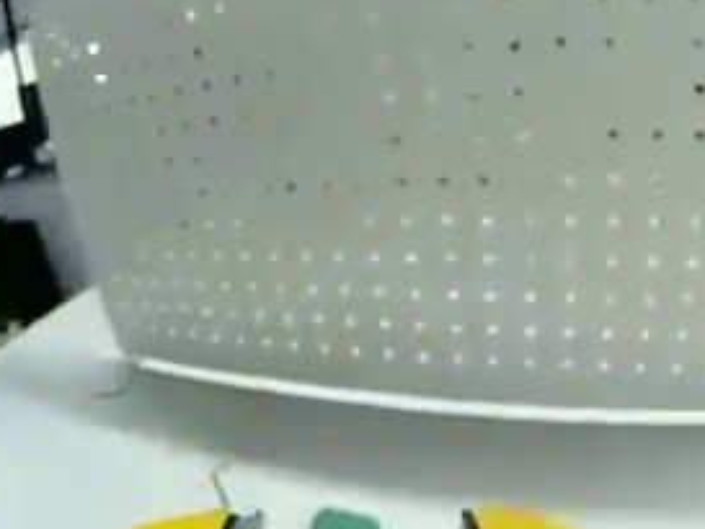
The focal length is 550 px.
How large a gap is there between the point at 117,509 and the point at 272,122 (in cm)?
29.4

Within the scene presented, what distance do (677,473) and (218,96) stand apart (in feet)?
1.304

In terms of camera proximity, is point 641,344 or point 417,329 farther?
point 417,329

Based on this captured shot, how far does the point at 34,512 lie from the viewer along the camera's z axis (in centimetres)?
33.9

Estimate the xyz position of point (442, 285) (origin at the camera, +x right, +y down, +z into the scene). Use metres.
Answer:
(0.059, 0.014, 0.355)

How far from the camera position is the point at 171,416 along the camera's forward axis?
442mm

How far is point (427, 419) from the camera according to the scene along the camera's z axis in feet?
1.299

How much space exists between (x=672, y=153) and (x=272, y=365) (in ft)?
1.109

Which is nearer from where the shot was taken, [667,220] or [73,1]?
[667,220]

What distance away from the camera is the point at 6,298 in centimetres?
230.3

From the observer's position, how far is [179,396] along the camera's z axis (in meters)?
0.469

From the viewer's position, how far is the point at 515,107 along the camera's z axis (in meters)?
0.288

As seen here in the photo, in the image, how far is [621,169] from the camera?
279 millimetres

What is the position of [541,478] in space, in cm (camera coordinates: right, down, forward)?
(12.2, 13.9, 32.0)

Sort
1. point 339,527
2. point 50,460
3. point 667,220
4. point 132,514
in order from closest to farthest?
point 667,220
point 339,527
point 132,514
point 50,460

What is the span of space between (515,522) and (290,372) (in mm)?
358

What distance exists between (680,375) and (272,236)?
0.990 ft

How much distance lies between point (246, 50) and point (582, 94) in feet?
0.685

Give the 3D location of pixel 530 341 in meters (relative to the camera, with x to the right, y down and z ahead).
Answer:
(0.118, 0.052, 0.348)

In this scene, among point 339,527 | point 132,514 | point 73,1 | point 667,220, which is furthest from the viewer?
point 73,1

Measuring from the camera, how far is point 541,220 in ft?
1.019

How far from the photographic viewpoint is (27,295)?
7.814 ft

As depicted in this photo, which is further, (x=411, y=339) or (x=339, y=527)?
(x=411, y=339)
